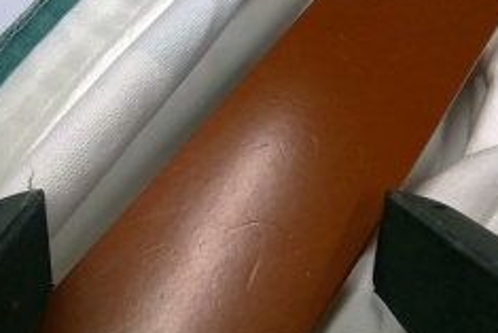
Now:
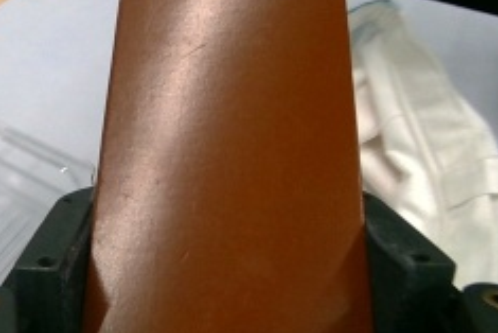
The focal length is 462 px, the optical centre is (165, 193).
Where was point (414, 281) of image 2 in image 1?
on the gripper
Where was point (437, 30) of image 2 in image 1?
out of view
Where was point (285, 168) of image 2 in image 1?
moved
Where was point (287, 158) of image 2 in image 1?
moved
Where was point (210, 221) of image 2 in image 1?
moved
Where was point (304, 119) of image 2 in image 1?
moved
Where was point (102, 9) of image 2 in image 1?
out of view
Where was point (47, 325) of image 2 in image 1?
on the gripper
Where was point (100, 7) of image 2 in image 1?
out of view
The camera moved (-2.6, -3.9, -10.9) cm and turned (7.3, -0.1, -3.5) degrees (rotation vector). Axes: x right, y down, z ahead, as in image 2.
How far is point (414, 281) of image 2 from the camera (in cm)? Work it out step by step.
Match in image 1: it moves with the camera, so can't triangulate
Depth by eye ≈ 6.9 cm
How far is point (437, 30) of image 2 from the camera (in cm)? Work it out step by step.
Match in image 1: out of view, so can't triangulate
Depth by eye ≈ 42.0 cm
